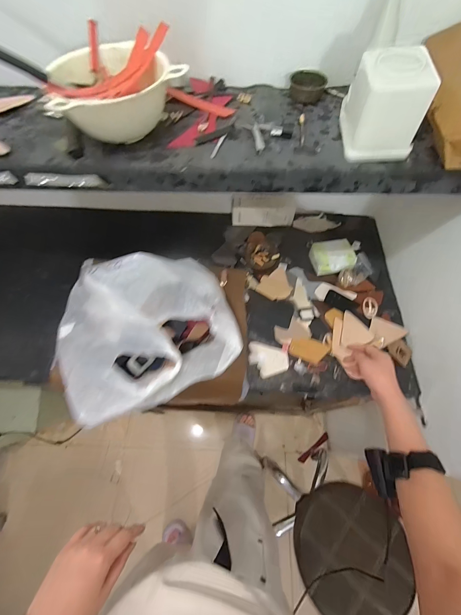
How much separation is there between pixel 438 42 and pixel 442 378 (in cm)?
70.0

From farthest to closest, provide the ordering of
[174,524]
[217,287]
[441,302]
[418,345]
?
[174,524]
[418,345]
[441,302]
[217,287]

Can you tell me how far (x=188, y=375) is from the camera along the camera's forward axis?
47.1 centimetres

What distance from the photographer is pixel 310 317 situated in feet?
2.538

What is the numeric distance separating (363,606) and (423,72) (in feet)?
3.706

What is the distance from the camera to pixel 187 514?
1.192 m

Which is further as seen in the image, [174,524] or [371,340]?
[174,524]

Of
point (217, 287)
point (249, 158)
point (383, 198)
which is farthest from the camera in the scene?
point (383, 198)

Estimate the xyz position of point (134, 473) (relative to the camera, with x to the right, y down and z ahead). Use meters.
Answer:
(-0.468, 0.810, 1.280)

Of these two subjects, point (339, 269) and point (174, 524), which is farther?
point (174, 524)

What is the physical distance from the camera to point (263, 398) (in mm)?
1336

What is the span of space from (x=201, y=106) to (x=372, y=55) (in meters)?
0.324

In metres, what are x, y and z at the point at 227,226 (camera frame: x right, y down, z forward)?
(-0.009, -0.288, 0.933)

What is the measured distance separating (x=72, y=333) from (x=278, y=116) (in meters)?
0.649

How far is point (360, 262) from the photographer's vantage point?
2.681 feet

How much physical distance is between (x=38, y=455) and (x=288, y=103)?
1.735 meters

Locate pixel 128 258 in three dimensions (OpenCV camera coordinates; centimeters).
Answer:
(-25.2, -12.2, 64.9)

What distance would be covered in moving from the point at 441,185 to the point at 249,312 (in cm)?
51.0

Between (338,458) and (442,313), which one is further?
(338,458)

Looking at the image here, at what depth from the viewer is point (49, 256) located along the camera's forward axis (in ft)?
2.694

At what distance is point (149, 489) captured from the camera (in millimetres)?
1251

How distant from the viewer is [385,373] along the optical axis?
49.2 centimetres

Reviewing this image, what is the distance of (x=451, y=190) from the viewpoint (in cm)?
51.3
